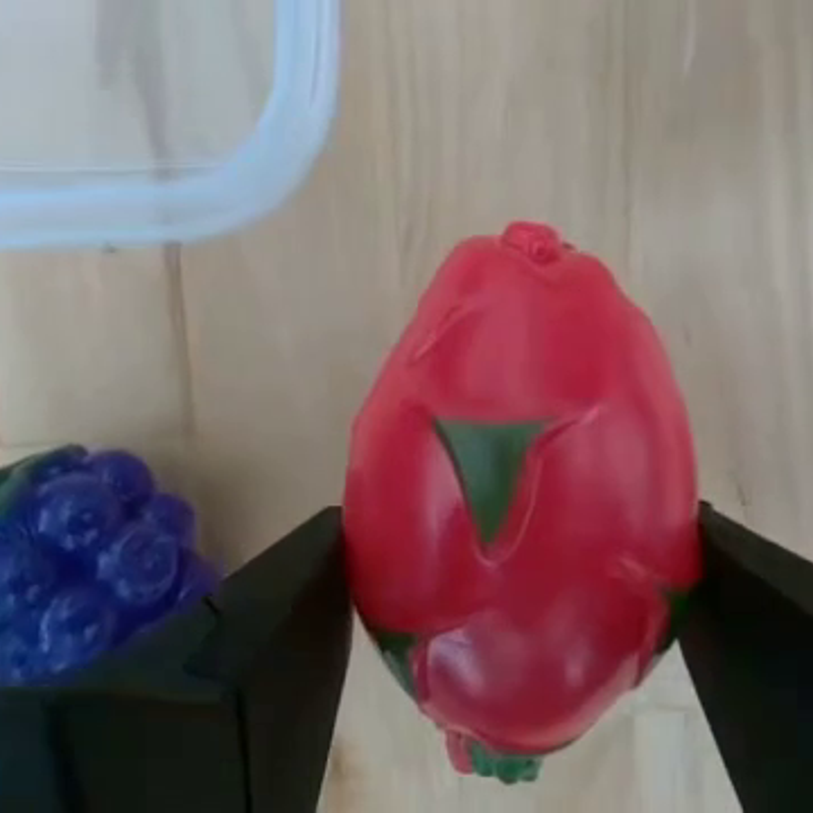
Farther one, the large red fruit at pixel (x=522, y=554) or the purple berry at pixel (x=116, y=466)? the purple berry
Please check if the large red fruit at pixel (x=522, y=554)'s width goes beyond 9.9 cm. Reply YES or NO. NO
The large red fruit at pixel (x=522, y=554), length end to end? 65 mm
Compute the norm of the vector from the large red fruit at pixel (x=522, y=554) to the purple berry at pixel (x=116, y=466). 88 mm
